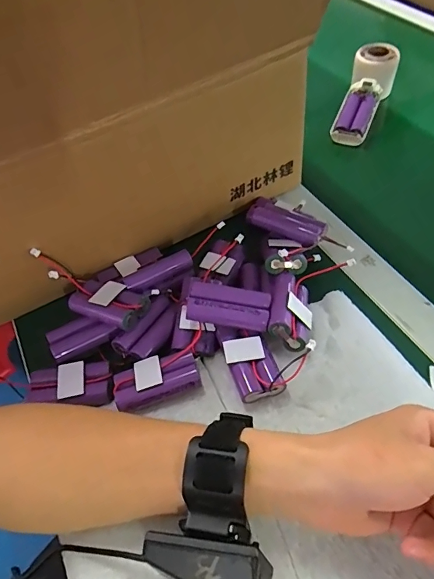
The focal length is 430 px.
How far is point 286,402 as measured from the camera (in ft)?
1.092

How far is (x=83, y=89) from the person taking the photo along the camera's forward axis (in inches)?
11.10

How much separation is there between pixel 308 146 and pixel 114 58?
335 mm

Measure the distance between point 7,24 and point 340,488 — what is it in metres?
0.294

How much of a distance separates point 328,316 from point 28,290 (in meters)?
0.267

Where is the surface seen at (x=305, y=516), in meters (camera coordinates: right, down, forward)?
(0.049, 0.125, 0.238)

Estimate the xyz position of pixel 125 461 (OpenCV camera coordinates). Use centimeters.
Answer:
(-5.5, 10.3, 26.0)

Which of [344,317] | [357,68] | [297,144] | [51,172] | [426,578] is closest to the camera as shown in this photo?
[426,578]

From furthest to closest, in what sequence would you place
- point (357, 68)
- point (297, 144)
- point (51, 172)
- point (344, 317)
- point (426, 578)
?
1. point (357, 68)
2. point (297, 144)
3. point (344, 317)
4. point (51, 172)
5. point (426, 578)

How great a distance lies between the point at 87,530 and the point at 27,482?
50 millimetres

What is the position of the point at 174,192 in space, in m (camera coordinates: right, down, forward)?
(-0.039, -0.089, 0.399)

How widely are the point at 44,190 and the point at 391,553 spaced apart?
34.1 centimetres

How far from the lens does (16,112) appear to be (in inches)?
10.60

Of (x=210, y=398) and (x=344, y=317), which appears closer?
(x=210, y=398)

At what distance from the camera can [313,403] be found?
330 millimetres

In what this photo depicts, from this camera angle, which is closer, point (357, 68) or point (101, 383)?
point (101, 383)

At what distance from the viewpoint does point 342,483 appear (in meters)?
0.222

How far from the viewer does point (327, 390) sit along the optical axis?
1.092 feet

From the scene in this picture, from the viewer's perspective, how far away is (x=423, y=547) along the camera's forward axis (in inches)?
8.63

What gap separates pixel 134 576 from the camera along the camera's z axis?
0.890 ft

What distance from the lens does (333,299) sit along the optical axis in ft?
1.276

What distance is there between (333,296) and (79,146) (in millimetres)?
244

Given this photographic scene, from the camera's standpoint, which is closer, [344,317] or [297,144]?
[344,317]
